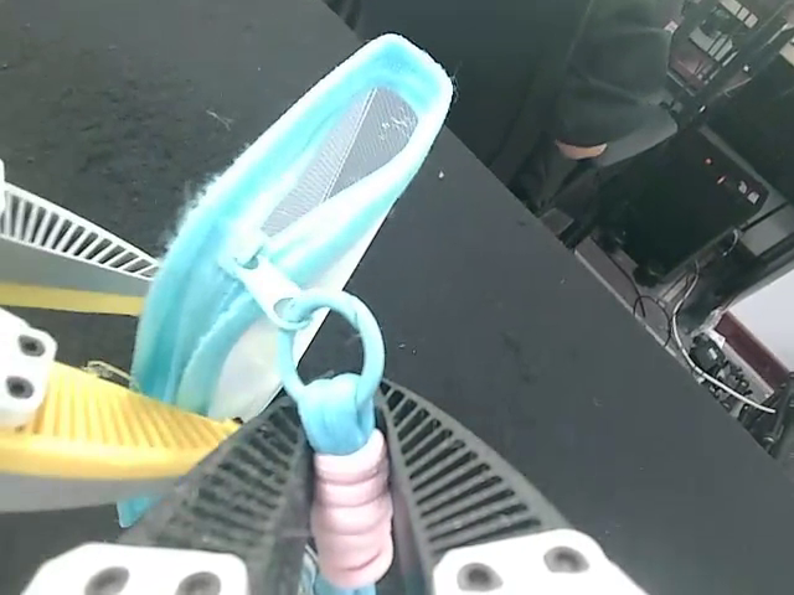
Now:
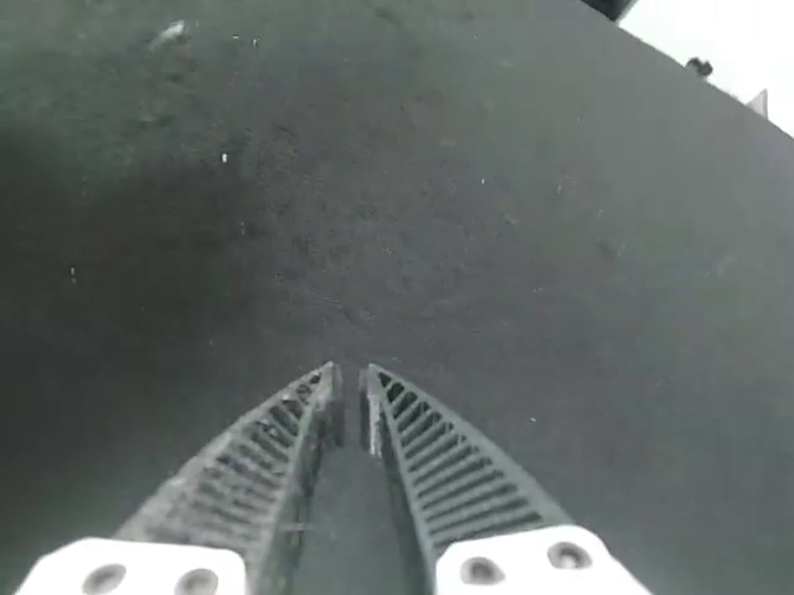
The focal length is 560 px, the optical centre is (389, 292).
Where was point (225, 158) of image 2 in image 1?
hidden
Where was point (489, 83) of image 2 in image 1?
[560, 403]
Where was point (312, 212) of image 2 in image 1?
hidden
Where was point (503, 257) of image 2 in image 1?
hidden
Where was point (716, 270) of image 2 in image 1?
out of view
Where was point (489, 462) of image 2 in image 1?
on the gripper
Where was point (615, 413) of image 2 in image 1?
out of view
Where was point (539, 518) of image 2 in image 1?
on the gripper
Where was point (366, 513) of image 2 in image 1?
out of view
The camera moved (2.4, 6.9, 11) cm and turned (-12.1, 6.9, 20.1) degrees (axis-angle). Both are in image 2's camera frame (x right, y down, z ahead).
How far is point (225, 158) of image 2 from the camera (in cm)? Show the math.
Same point in image 1: hidden, so can't triangulate
Depth by eye ~ 23.3 cm
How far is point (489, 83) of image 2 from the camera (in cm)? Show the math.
Same point in image 1: (560, 403)
Lens distortion: small
Corrected for the turn = (560, 403) rotated by (12.1, -6.9, -20.1) degrees = (495, 233)
Disparity in y = 233 - 83 = 150 px
Pixels from centre = 233 - 292 = -59 px
Depth = (focal length * move down - pixels from centre * move ahead) / disparity = (560 * 6.9 - (-59) * 11) / 150 = (3864 - (-649)) / 150 = 4513 / 150 = 30.1 cm
